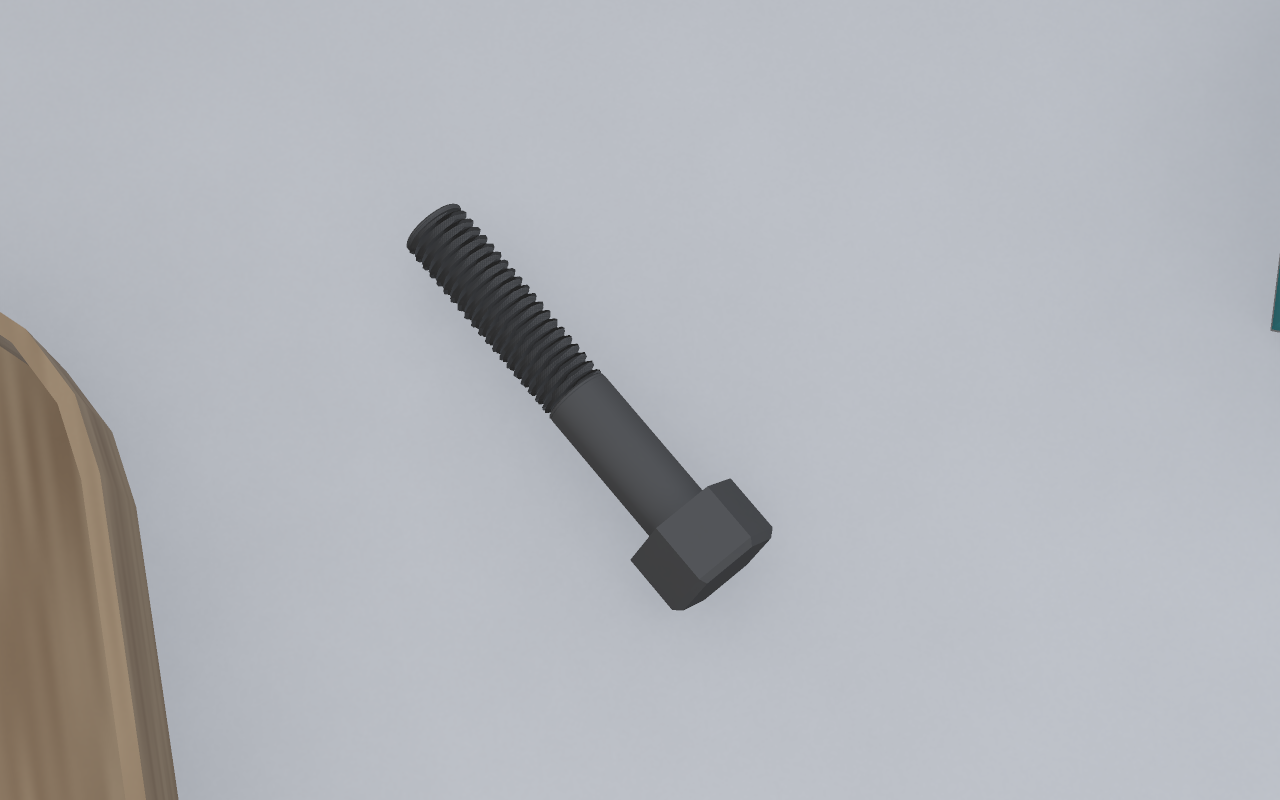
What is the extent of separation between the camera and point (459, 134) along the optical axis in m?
0.313

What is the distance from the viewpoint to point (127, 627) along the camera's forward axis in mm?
277

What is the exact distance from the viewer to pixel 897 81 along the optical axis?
1.036 feet

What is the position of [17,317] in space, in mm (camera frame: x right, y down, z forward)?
(-90, -12, 306)

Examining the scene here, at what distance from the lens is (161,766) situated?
281mm

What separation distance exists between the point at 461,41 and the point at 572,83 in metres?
0.018

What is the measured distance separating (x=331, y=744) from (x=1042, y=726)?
0.321 ft

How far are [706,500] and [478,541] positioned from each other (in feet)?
0.116

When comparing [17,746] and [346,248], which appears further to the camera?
[346,248]

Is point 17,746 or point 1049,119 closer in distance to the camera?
point 17,746

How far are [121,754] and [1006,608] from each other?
12.1 centimetres

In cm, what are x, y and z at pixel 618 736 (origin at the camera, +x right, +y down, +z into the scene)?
(-0.3, 4.6, 29.1)

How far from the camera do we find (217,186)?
0.311m

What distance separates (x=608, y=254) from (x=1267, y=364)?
9.7 centimetres

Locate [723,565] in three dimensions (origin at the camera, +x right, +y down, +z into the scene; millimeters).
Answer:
(11, 22, 282)

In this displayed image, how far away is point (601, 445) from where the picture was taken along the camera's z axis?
28.9 centimetres

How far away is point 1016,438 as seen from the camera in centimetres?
30.2

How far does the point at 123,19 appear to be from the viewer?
1.044 feet

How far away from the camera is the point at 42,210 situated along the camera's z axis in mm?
310

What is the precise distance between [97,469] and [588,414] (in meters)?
0.066
